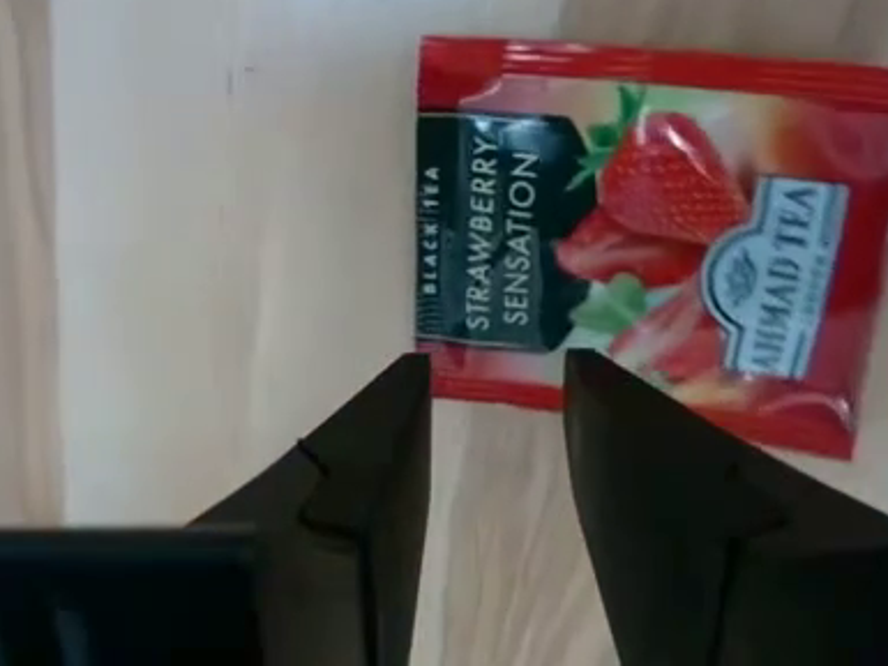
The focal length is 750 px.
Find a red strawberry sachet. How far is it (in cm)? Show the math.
Location: (667, 192)
Edges: (419, 194), (884, 266)
Apparent size = sqrt((884 - 419)^2 + (266 - 194)^2) = 471 px
Physical size ≈ 7.4 cm
Depth = focal length * physical size / apparent size = 750 * 7.4 / 471 = 11.8 cm
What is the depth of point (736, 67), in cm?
11.1
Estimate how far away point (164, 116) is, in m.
0.135
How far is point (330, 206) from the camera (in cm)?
13.6
